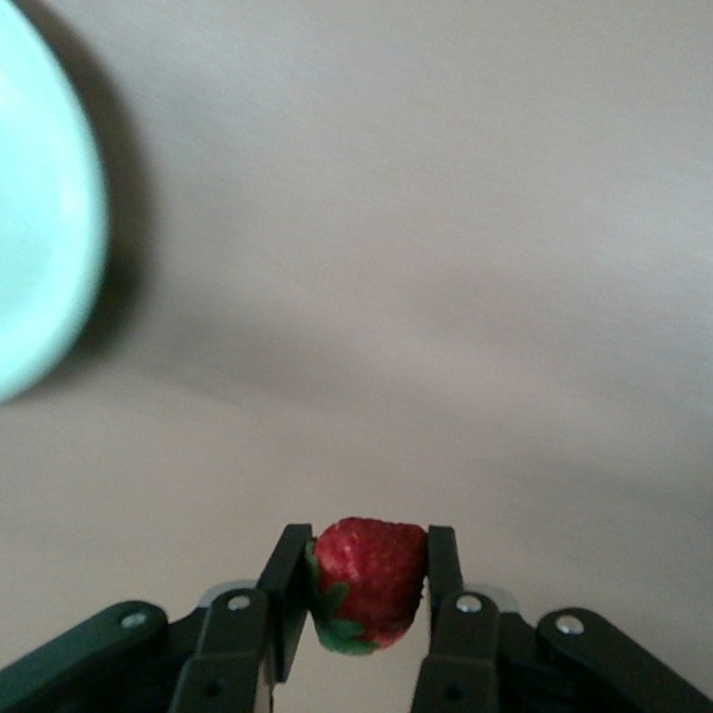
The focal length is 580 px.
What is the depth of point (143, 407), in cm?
28.2
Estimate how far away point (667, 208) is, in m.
0.247
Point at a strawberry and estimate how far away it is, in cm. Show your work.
Pixel: (367, 580)
Endpoints: (366, 519), (366, 654)
Apparent size = 654 − 519 = 135 px
Real size ≈ 3.2 cm
Distance from the camera = focal length × real size / apparent size = 580 × 3.2 / 135 = 13.7 cm
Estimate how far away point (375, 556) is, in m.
0.133
